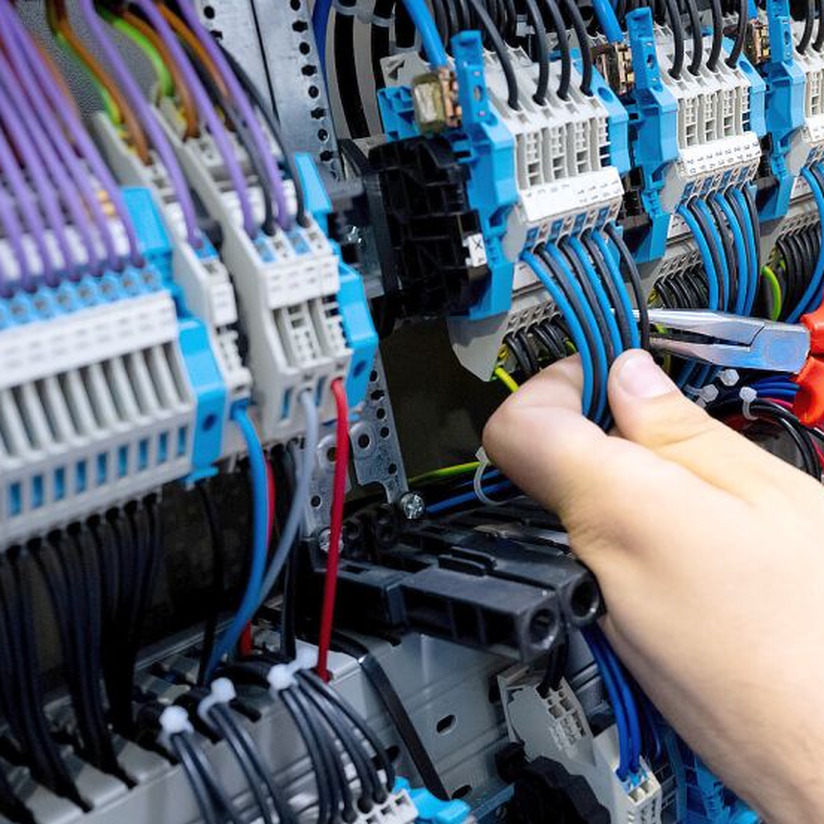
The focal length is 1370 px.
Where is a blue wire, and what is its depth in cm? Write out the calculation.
Pixel: (258, 541)
Endpoints: (210, 678), (246, 410)
Size in the image = √((246 − 210)² + (678 − 410)²) = 270 px
Real size ≈ 8.0 cm
Depth = focal length × real size / size in the image = 1370 × 8.0 / 270 = 40.6 cm
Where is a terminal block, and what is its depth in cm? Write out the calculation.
Pixel: (519, 184)
Endpoints: (510, 49), (534, 324)
Size in the image = √((534 − 510)² + (324 − 49)²) = 276 px
Real size ≈ 9.3 cm
Depth = focal length × real size / size in the image = 1370 × 9.3 / 276 = 46.2 cm
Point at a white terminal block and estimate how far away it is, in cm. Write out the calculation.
Pixel: (276, 298)
Endpoints: (204, 134), (324, 420)
Size in the image = √((324 − 204)² + (420 − 134)²) = 310 px
Real size ≈ 8.8 cm
Depth = focal length × real size / size in the image = 1370 × 8.8 / 310 = 38.9 cm
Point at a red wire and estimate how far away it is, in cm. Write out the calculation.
Pixel: (336, 525)
Endpoints: (324, 680), (341, 382)
Size in the image = √((341 − 324)² + (680 − 382)²) = 298 px
Real size ≈ 9.3 cm
Depth = focal length × real size / size in the image = 1370 × 9.3 / 298 = 42.8 cm
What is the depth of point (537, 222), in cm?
45.6
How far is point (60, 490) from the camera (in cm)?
37.0
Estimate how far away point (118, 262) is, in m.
0.370
